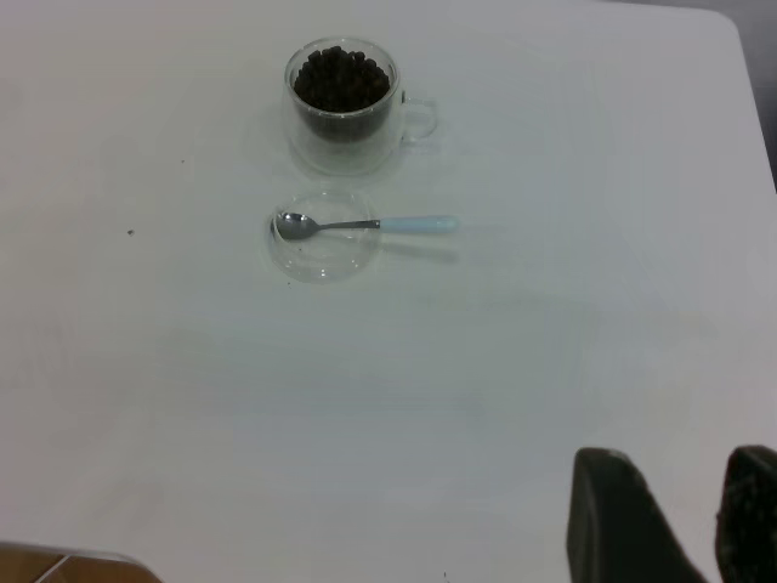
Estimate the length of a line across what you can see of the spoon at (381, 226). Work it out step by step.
True size ≈ 14.2 cm
Endpoints: (274, 226), (457, 226)
Size in the image = 457 − 274 = 183 px
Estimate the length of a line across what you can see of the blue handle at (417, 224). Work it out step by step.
True size ≈ 6.1 cm
Endpoints: (380, 224), (458, 224)
Size in the image = 458 − 380 = 78 px
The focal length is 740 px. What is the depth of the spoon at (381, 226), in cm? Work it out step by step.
Distance from the camera = focal length × true size ÷ size in the image = 740 × 14.2 ÷ 183 = 57.4 cm
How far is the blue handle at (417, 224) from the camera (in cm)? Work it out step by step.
Distance from the camera = focal length × true size ÷ size in the image = 740 × 6.1 ÷ 78 = 57.9 cm
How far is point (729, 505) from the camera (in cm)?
12.6
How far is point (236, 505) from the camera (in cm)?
46.5
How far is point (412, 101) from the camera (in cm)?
64.7
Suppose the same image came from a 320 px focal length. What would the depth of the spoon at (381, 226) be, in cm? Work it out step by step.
Distance from the camera = focal length × true size ÷ size in the image = 320 × 14.2 ÷ 183 = 24.8 cm
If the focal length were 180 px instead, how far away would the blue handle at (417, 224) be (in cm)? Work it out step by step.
Distance from the camera = focal length × true size ÷ size in the image = 180 × 6.1 ÷ 78 = 14.1 cm
